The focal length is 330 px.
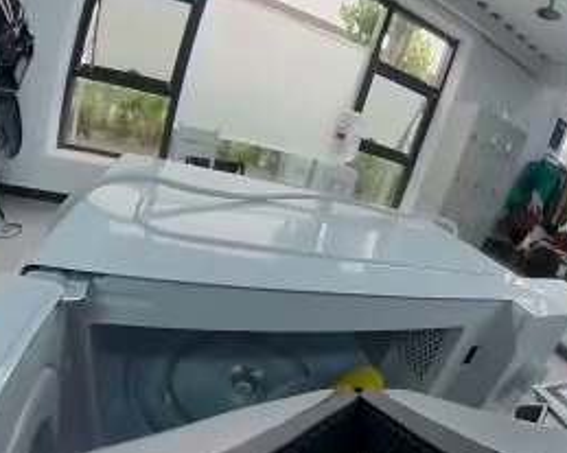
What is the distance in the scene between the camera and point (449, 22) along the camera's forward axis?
2838 millimetres

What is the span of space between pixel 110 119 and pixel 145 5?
1041 millimetres

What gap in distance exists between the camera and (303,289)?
0.648 ft

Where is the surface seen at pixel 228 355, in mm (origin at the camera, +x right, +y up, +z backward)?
(-74, -165, -416)

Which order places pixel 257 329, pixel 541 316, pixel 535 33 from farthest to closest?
1. pixel 535 33
2. pixel 541 316
3. pixel 257 329

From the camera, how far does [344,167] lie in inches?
110.02

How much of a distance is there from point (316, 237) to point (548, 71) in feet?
15.253

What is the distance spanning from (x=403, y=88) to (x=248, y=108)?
1711 mm

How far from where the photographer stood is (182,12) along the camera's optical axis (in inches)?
103.92

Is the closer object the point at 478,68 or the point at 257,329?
the point at 257,329

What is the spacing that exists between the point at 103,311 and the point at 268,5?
332.7 cm

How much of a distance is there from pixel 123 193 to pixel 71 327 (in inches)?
5.29

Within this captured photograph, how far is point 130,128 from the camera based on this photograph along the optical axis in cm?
295.2

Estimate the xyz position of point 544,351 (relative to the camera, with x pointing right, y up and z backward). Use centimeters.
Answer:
(26.0, -13.1, -25.9)

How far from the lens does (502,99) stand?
325.8cm

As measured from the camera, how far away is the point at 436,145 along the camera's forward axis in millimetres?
3272

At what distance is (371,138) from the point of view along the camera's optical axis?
3514 millimetres

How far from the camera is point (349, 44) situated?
3036mm

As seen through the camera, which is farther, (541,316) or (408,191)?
(408,191)

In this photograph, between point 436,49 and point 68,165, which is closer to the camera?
point 68,165

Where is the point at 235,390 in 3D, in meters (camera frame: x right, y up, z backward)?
(-0.060, -0.188, -0.365)

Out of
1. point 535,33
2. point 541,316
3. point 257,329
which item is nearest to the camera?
point 257,329

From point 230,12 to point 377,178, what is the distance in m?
2.340
